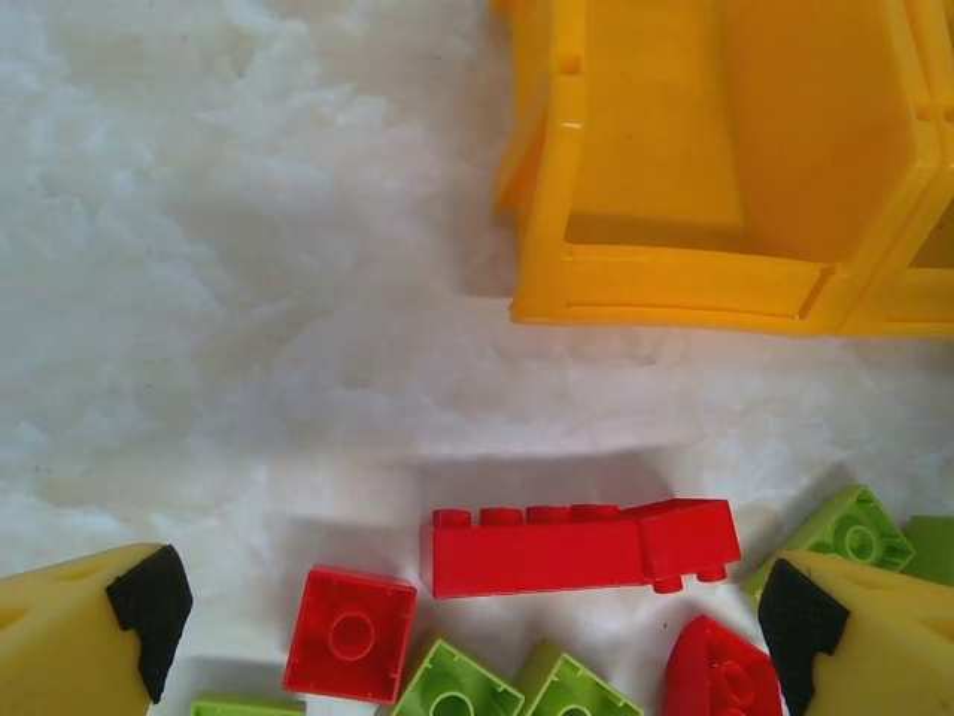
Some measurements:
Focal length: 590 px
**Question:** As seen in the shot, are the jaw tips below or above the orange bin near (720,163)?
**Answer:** below

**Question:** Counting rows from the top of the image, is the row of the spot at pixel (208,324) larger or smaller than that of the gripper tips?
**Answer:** smaller

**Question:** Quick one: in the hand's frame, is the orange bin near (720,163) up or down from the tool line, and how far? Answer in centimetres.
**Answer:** 3.9 centimeters up

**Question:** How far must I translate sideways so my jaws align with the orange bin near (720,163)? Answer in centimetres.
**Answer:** 10.8 centimeters right

